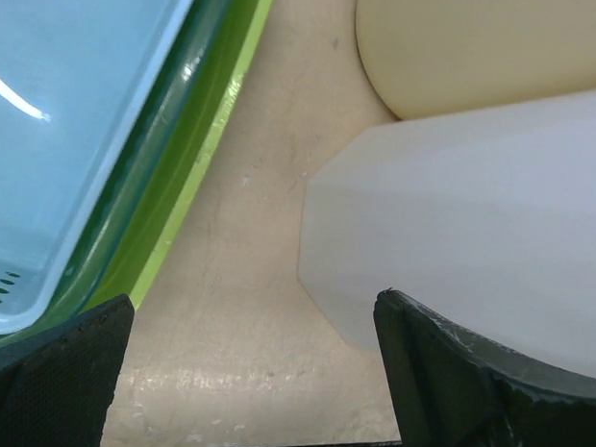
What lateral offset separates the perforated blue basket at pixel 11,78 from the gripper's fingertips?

left by 16.0 cm

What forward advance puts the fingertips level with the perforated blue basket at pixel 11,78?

15.9 cm

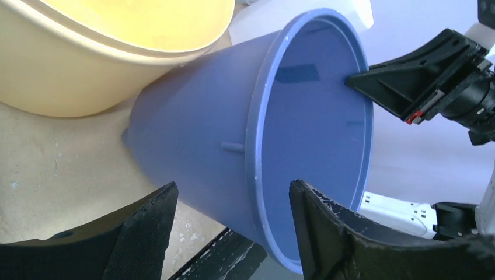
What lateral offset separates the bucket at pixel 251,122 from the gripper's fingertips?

right by 0.8 cm

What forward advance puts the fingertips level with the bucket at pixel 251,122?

3.5 cm

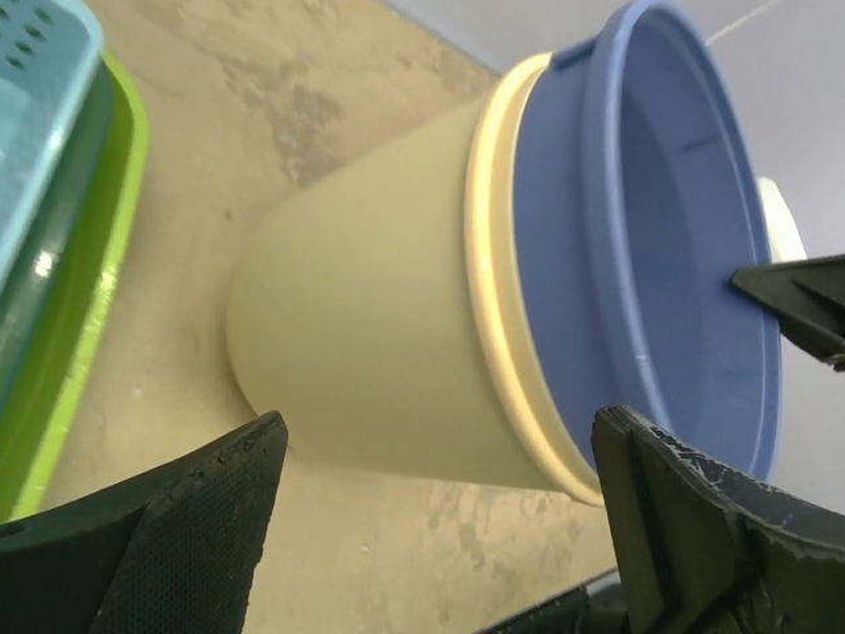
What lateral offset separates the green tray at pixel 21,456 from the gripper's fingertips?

left by 20.3 cm

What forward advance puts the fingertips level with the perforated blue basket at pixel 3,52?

22.1 cm

